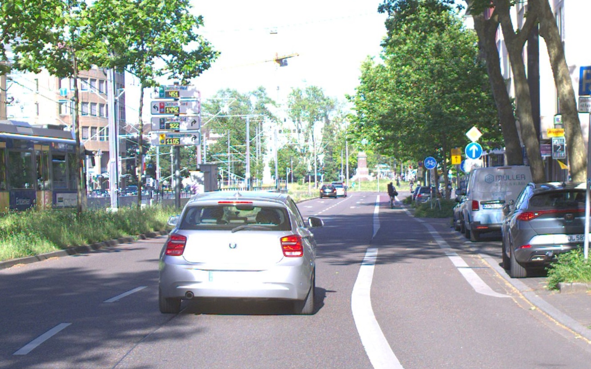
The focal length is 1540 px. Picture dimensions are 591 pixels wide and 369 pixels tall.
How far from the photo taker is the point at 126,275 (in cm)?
2486

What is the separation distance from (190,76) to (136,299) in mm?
31346

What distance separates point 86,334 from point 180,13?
34315 millimetres

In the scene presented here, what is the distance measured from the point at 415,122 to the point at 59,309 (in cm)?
5971

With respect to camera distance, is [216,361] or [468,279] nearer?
[216,361]

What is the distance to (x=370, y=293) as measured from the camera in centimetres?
2110

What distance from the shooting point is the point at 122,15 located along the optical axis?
40852 millimetres

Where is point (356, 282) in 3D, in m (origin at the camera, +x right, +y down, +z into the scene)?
(0.93, 1.49, 23.51)

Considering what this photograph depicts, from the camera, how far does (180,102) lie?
5695cm

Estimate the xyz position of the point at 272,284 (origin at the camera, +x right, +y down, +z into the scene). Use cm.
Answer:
(-25, 106, 1641)

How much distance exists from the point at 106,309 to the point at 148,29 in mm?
31485

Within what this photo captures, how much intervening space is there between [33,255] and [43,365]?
1616cm

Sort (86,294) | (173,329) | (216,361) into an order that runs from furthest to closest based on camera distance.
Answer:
(86,294) → (173,329) → (216,361)

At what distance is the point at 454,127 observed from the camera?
7487 centimetres

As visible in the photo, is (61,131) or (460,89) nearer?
(61,131)

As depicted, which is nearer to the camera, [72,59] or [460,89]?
[72,59]

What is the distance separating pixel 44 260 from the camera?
28611mm

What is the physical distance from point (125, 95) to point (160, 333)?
2091 inches

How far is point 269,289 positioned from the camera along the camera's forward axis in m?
16.4

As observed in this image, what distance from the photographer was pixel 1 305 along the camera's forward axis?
734 inches

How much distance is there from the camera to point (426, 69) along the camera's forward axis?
253 ft

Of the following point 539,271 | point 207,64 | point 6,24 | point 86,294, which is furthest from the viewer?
point 207,64

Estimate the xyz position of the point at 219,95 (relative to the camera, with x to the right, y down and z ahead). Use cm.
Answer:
(-281, -328, 5694)
